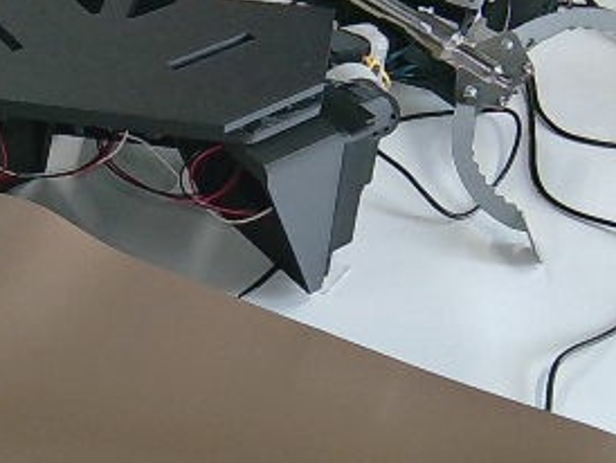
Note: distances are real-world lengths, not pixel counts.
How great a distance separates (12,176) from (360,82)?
219 millimetres

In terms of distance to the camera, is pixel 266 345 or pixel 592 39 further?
pixel 592 39

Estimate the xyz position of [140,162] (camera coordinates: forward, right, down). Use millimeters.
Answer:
(668, -108, -44)

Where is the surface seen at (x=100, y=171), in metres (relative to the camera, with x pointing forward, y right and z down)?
(0.664, -0.134, -0.039)

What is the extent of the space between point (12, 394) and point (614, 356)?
346mm

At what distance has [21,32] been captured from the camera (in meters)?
0.559

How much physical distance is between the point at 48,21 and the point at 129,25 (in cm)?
4.5

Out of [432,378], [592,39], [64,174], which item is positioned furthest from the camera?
[592,39]

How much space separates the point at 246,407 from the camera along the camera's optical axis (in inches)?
17.25

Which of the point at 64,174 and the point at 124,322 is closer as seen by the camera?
the point at 124,322

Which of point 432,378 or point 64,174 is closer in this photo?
point 432,378

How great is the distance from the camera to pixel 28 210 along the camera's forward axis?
1.618ft

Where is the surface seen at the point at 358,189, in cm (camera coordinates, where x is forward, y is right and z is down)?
(61.1, 2.9, -2.4)

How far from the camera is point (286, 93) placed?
537 mm

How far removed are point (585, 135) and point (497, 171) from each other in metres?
0.074

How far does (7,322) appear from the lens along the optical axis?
1.498 ft

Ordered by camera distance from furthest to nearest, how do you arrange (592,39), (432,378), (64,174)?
(592,39) > (64,174) > (432,378)

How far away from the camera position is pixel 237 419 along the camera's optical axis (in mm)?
434

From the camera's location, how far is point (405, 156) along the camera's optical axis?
0.704 m

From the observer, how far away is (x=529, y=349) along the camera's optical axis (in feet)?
1.981

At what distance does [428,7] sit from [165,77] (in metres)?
0.256

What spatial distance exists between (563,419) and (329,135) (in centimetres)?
18.3

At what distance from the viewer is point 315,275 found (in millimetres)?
598
